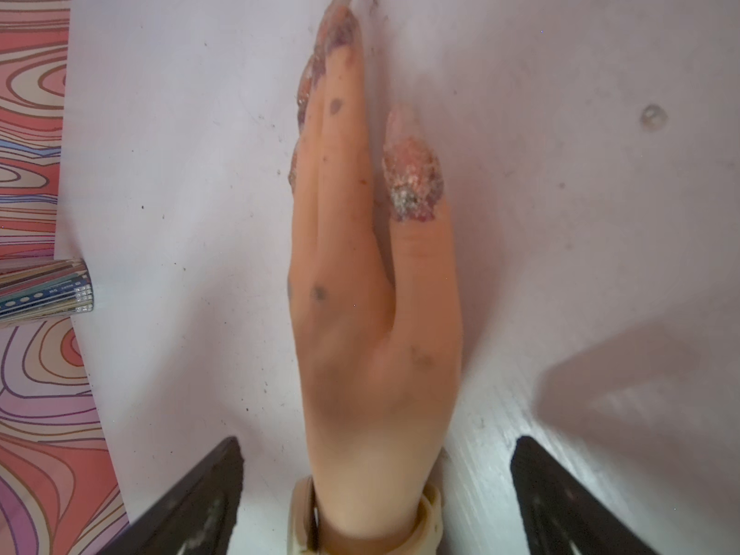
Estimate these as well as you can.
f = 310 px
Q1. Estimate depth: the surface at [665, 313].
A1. 8.0 cm.

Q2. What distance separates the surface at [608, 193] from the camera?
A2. 8.3 cm.

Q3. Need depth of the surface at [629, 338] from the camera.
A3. 8.6 cm.

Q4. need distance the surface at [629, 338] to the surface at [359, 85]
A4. 11.3 cm.

